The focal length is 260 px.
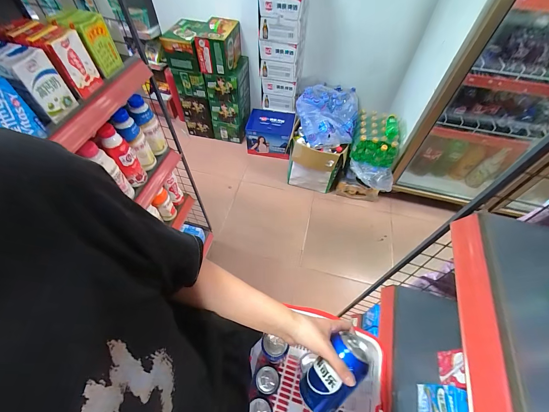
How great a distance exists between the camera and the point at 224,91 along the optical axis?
1.625 metres

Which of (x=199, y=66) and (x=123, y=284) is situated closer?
(x=123, y=284)

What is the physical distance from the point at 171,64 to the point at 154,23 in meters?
0.339

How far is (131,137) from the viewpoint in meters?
0.707

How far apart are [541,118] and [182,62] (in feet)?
6.248

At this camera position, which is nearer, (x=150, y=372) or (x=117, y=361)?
(x=117, y=361)

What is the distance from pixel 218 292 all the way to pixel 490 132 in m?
1.637

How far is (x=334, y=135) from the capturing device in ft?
4.769

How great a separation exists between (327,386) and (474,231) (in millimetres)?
315

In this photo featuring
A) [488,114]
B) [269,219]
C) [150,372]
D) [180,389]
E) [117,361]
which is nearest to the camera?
[117,361]

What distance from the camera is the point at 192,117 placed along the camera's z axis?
1883 mm

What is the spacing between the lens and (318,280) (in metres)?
1.461

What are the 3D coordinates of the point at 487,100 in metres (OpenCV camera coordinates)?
(1.026, -0.507, 1.218)

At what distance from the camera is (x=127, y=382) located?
0.195 m

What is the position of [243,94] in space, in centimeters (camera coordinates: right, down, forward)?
(-21.2, -78.8, 178.6)

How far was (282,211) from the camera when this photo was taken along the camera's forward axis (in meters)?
1.763

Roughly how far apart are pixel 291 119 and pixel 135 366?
1.810m

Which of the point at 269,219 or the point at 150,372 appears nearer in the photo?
the point at 150,372

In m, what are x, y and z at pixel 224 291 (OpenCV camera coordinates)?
(-0.072, 0.123, 0.371)

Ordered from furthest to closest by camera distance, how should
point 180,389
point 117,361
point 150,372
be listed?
point 180,389, point 150,372, point 117,361

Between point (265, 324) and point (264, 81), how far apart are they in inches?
67.10

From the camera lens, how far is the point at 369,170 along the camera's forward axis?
5.011 ft

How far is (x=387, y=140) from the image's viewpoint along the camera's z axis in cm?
145.5
